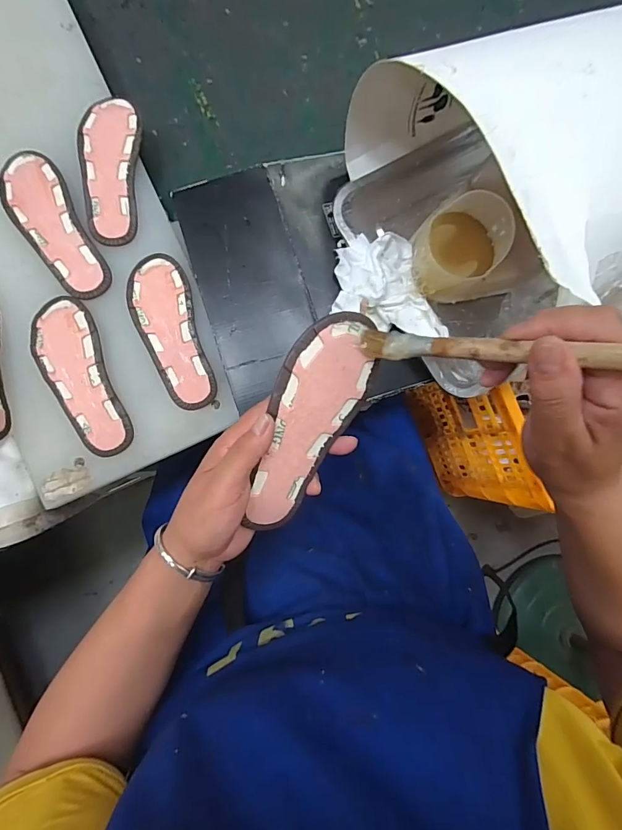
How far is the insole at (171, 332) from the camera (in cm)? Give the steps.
Edge pixels: (150, 256), (192, 411)
Physical span ≈ 17.7 cm
Span in the image = √((192 - 150)² + (411 - 256)²) = 161 px
Focal length ≈ 410 px
Distance from the camera = focal length · physical span / span in the image = 410 · 17.7 / 161 = 45.1 cm
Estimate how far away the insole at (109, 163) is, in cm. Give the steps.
Edge pixels: (110, 98), (110, 245)
Physical span ≈ 16.7 cm
Span in the image = 245 - 98 = 147 px
Distance from the camera = focal length · physical span / span in the image = 410 · 16.7 / 147 = 46.6 cm
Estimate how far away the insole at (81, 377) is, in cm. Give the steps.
Edge pixels: (50, 301), (107, 457)
Physical span ≈ 17.7 cm
Span in the image = √((107 - 50)² + (457 - 301)²) = 166 px
Distance from the camera = focal length · physical span / span in the image = 410 · 17.7 / 166 = 43.7 cm
